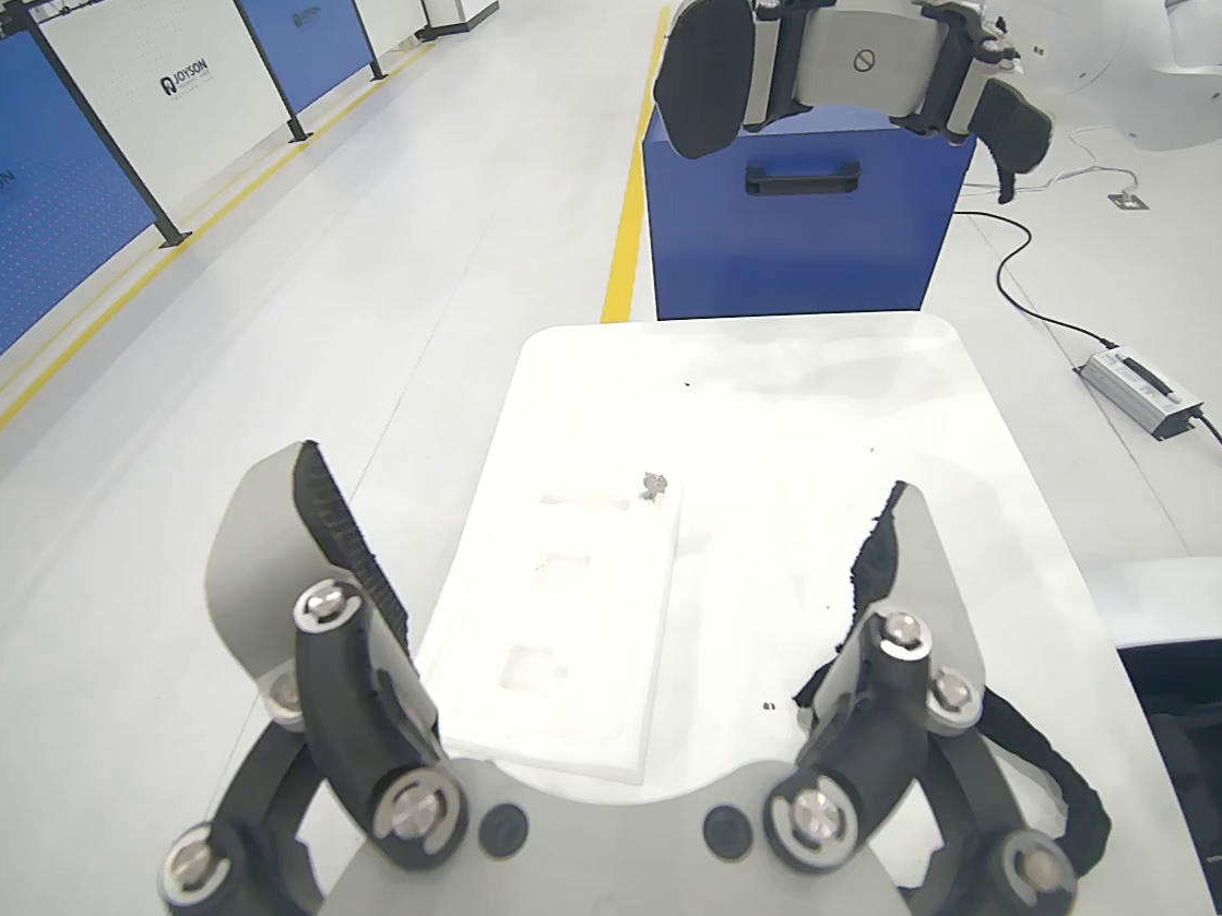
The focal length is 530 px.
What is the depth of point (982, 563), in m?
0.475
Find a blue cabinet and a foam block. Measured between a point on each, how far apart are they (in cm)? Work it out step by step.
Blue cabinet: at (796, 214), depth ~ 69.8 cm
Foam block: at (567, 630), depth ~ 45.4 cm
Offset in the image plane ~ 55.9 cm
Depth offset = 69.8 - 45.4 = 24.4 cm
Straight-line distance = sqrt(offset in the image plane**2 + depth offset**2) = sqrt(55.9**2 + 24.4**2) = 61.0 cm
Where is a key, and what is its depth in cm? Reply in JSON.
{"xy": [655, 479], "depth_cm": 54.8}
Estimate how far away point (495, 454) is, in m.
0.624
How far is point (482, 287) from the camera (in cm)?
203.6
